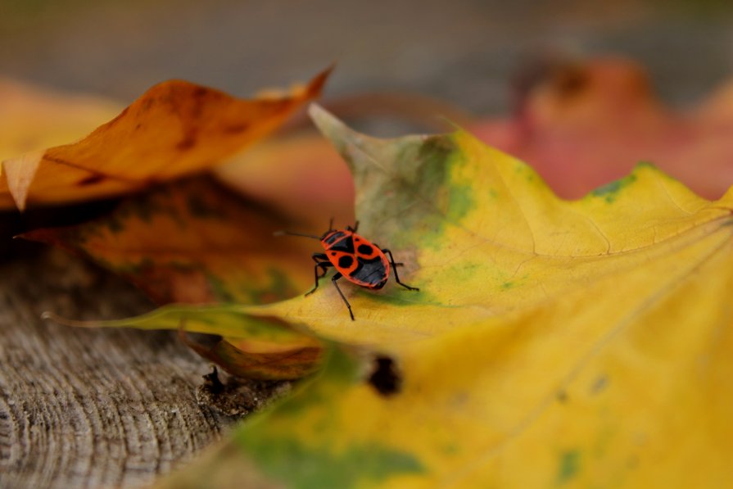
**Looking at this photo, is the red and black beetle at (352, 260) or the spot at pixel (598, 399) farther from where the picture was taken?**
The red and black beetle at (352, 260).

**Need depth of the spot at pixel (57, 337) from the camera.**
13.0 centimetres.

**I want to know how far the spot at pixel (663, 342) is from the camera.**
10.1 centimetres.

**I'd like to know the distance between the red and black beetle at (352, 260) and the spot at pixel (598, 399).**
3.2 centimetres.

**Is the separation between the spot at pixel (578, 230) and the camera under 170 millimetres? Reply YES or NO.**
YES.

